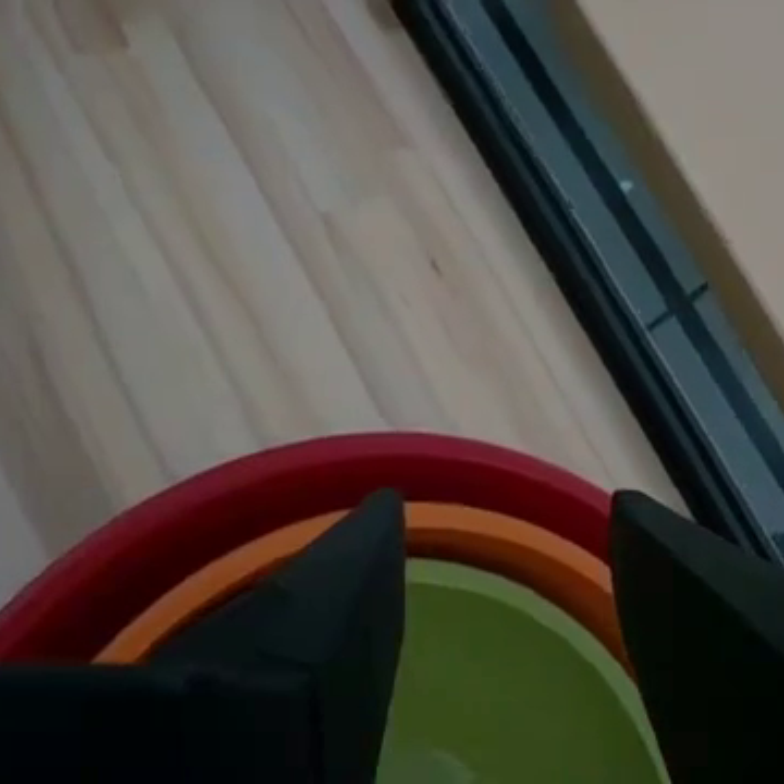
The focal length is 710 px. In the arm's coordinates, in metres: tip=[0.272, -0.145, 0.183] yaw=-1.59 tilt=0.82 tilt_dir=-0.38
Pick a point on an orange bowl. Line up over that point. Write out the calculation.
Orange bowl: pixel (451, 534)
Spot straight below the gripper: (286, 620)
Offset right in the picture ≈ 0.028 m
Offset up in the picture ≈ 0.017 m
Picture right, in the arm's axes = (cos(yaw), sin(yaw)) = (cos(-1.59), sin(-1.59)) = (-0.019, -1.000)
Picture up, in the arm's axes = (-sin(yaw), cos(yaw)) = (1.000, -0.019)
Move = offset right × picture right + offset up × picture up = 0.028 × (-0.019, -1.000) + 0.017 × (1.000, -0.019) = (0.016, -0.028) m
New position = tip + move = (0.272, -0.145) + (0.016, -0.028) = (0.288, -0.173) m
Length of the move = √(0.016² + (-0.028)²) = 0.032 m
Lined up before moving (within 0.02 m)? 0.032 ≥ 0.02, so no
